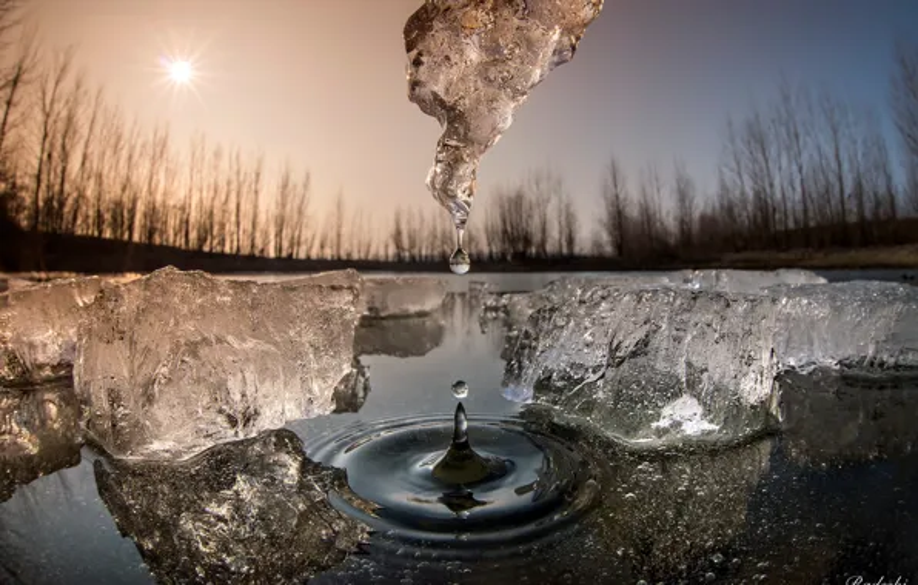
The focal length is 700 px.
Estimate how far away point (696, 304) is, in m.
0.200
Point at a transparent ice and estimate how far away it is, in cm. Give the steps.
Position in the image: (213, 357)
Edge pixels: (74, 382), (351, 333)
Size in the image = √((351 - 74)² + (382 - 333)²) = 281 px
Real size ≈ 7.8 cm
Distance = focal length × real size / size in the image = 700 × 7.8 / 281 = 19.4 cm
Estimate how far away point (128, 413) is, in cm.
17.9
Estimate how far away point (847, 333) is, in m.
0.279
